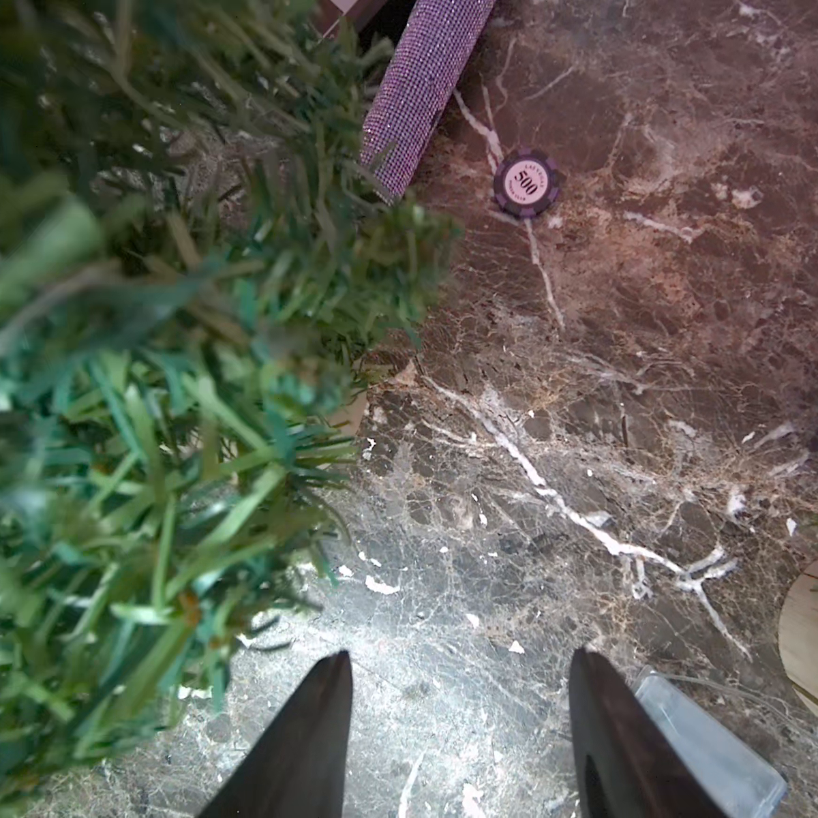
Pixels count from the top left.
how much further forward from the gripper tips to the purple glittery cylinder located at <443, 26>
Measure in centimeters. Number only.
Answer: 27.3
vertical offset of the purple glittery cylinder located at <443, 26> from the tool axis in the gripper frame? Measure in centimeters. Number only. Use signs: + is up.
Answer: 16.1
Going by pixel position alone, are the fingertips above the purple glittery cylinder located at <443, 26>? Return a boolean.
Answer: False
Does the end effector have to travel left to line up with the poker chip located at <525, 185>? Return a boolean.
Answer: False
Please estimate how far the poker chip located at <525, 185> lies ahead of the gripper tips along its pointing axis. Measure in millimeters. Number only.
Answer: 251
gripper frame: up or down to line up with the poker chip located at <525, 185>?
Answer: up
